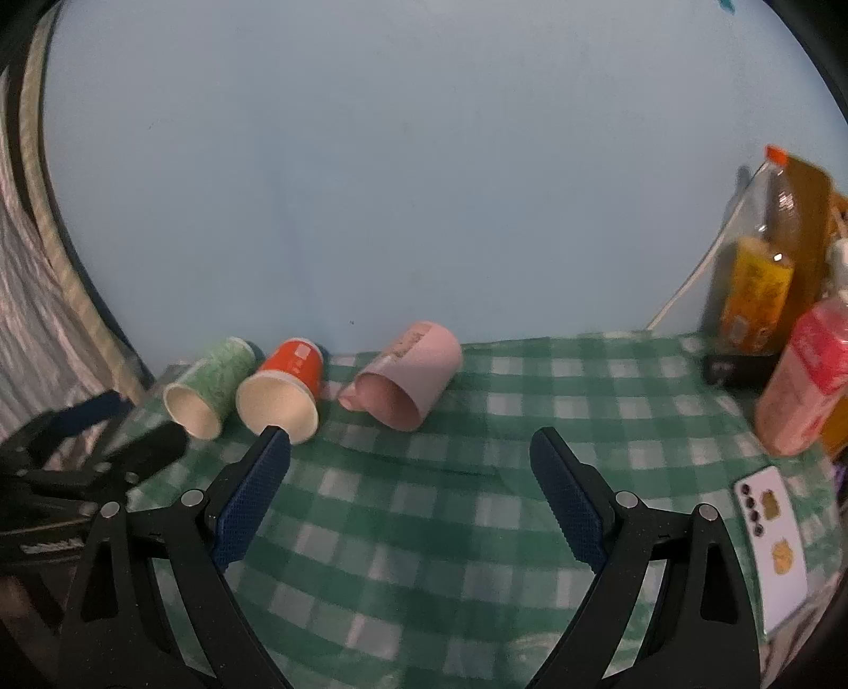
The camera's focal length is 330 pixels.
If a robot asked for the item further left, in the camera's view, chose wrongly, which did it take, the green paper cup near (186, 403) or the pink mug?
(1) the pink mug
(2) the green paper cup
1
Imagine wiping the image blank with a sideways stroke beginning at the right border. Does the green paper cup near (186, 403) vanish ahead of the centre point?
(1) yes
(2) no
2
